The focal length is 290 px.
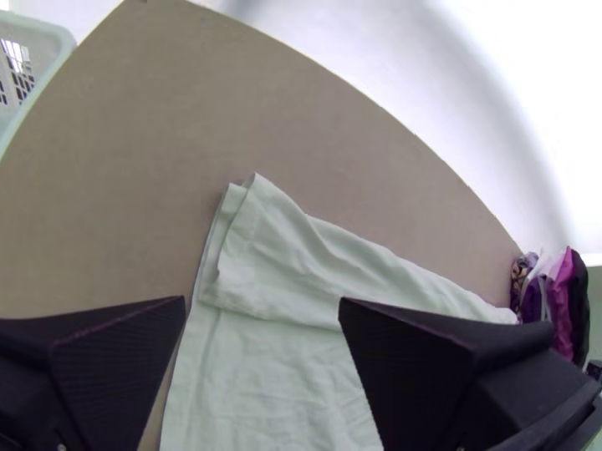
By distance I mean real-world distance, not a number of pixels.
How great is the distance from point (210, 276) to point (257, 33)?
29.1cm

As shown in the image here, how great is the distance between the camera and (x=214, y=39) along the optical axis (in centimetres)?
26.8

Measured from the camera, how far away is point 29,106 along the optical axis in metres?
0.162

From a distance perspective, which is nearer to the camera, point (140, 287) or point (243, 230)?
point (140, 287)

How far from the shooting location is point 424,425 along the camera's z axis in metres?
0.056

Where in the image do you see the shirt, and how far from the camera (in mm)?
[272,376], 244 mm

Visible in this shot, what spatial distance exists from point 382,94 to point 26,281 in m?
0.530

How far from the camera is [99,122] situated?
199 millimetres

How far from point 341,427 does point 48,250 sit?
1.152ft

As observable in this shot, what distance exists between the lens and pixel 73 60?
187 mm

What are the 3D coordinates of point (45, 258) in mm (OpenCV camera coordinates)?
(-203, 26, 163)

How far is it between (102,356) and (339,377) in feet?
0.920

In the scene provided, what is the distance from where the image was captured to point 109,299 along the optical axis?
187 mm

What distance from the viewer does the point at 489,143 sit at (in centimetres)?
46.4

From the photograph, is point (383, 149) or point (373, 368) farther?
point (383, 149)

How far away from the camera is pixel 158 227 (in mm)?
217

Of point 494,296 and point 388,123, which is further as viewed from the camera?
point 494,296

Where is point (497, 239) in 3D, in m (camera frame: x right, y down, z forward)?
(0.442, 0.028, 0.536)
